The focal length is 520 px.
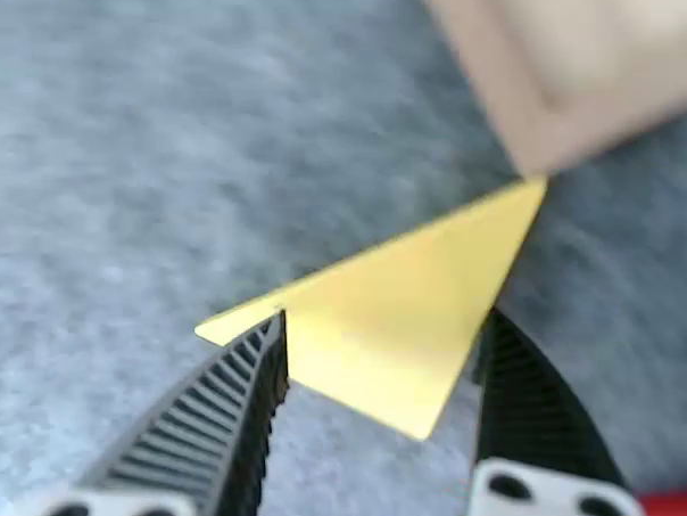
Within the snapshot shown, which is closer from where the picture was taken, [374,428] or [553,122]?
[553,122]

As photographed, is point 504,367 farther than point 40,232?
No

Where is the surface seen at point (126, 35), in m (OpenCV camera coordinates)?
(-0.059, -0.061, 0.140)

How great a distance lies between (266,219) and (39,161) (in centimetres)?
7.0

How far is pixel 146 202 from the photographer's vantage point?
152mm

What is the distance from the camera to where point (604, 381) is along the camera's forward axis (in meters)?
0.148

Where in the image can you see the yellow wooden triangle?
[410,283]

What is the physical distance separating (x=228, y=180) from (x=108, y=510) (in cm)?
9.7

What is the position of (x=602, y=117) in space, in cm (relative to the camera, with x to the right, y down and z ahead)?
(5.7, -3.1, 11.7)

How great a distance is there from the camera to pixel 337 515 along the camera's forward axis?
6.70 inches

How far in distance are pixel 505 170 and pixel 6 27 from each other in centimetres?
14.5

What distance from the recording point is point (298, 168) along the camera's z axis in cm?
14.5

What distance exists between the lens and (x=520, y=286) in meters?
0.146

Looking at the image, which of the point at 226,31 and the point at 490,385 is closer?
the point at 490,385

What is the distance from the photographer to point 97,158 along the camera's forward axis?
150 millimetres

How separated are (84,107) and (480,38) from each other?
0.356ft

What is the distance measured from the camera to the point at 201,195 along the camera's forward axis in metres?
0.150

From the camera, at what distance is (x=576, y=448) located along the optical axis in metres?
0.084
